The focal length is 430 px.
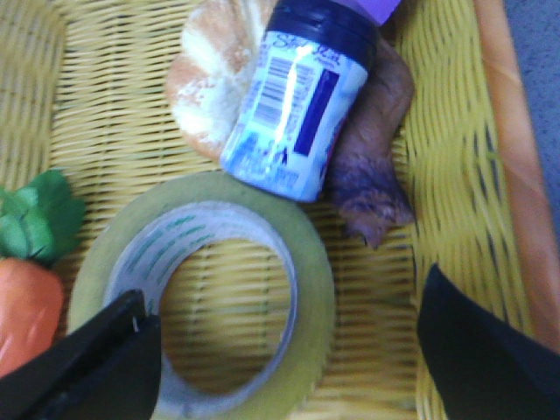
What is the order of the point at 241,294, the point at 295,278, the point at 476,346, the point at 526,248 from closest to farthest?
the point at 476,346
the point at 526,248
the point at 295,278
the point at 241,294

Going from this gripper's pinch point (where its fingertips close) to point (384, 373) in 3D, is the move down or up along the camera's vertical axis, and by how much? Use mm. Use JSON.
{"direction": "down", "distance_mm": 49}

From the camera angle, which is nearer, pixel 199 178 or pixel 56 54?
pixel 199 178

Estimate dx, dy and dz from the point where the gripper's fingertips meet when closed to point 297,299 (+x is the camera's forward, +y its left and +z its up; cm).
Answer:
(5.6, -0.5, -0.8)

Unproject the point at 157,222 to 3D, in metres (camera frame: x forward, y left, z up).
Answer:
(0.194, 0.054, -0.010)

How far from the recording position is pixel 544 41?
250 millimetres

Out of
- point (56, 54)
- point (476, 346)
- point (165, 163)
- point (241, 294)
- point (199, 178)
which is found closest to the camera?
point (476, 346)

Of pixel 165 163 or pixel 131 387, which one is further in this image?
pixel 165 163

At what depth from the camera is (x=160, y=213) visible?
194 mm

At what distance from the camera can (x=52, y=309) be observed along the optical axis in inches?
8.76

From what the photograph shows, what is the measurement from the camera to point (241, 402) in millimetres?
161

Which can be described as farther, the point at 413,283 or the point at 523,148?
the point at 413,283

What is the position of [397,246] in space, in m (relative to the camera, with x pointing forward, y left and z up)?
(0.220, -0.061, -0.024)

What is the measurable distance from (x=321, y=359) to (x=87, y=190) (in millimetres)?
174

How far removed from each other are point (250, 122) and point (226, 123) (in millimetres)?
39

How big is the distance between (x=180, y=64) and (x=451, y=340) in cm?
18.2

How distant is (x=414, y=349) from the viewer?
203 mm

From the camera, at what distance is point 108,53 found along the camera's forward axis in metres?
0.290

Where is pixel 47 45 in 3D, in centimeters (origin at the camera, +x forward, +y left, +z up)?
(28.4, 15.0, 10.1)

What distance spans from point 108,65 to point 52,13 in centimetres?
5.1

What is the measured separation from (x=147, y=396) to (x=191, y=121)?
14.2 centimetres

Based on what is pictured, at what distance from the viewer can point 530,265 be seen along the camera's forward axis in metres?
0.147

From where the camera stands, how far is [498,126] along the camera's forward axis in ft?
0.536

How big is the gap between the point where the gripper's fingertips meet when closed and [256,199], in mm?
81

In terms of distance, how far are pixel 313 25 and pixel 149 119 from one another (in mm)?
138

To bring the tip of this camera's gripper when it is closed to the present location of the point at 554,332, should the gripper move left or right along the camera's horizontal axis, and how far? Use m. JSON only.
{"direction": "right", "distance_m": 0.085}

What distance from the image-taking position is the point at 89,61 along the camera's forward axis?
290 millimetres
